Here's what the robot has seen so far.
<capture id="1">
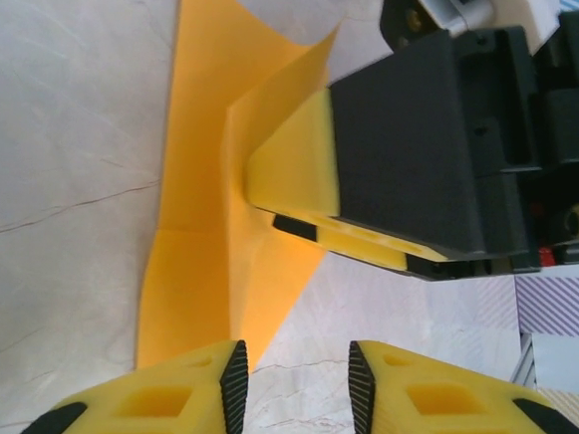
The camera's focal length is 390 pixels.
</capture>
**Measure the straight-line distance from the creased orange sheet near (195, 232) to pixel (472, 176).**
Just about 0.091 meters.

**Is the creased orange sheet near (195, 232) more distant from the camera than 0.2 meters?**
no

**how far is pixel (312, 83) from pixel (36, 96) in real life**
0.127 meters

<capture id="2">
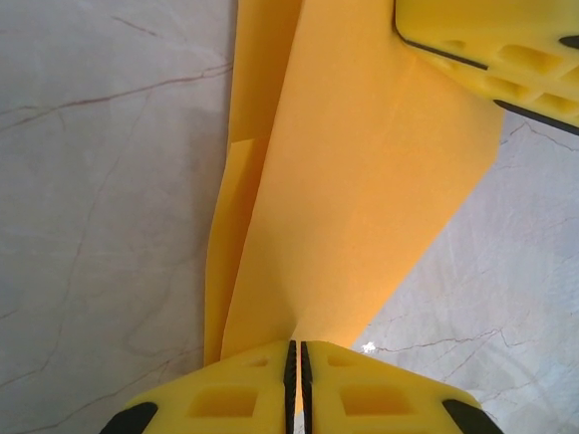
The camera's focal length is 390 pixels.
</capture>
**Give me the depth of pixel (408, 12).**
Pixel (408, 12) sits about 0.082 meters away.

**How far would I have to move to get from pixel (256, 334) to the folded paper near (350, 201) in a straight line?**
Somewhere around 0.039 meters.

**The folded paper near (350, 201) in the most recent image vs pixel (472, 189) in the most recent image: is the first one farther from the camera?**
no

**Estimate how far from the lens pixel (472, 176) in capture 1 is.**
The depth is 0.096 meters.

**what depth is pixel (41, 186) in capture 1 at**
It's 0.103 meters away.

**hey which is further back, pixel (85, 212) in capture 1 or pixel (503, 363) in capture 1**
Pixel (503, 363) in capture 1 is more distant.

